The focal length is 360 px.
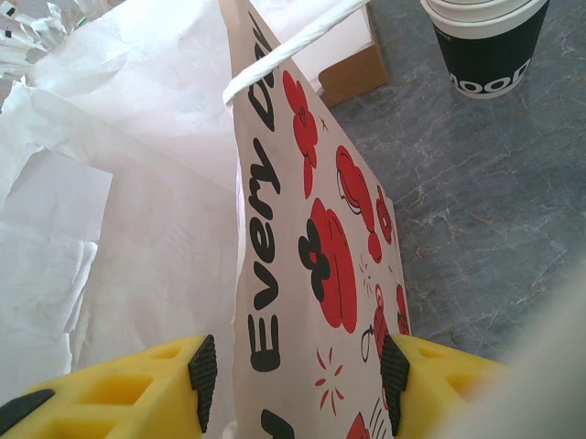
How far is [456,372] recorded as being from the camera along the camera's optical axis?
6.9cm

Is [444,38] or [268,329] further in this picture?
[444,38]

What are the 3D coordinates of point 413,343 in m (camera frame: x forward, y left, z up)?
(0.083, -0.027, -0.029)

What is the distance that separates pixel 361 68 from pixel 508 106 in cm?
13.9

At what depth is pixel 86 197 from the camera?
0.567ft

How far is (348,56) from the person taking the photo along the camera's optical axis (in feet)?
1.129

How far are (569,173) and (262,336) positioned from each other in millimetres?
300

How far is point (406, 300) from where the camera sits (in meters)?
0.301

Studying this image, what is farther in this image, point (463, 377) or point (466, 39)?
point (466, 39)

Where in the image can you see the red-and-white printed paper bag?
(317, 274)

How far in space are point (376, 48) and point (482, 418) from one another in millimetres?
346

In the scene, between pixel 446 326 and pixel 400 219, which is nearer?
pixel 446 326

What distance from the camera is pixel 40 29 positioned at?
11.76 inches

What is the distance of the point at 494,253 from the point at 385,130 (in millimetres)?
156

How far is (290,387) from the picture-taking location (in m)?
0.095

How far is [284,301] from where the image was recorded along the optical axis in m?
0.100

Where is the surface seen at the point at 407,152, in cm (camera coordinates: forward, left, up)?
(34.5, -10.7, 6.2)

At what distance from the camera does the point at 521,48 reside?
264mm
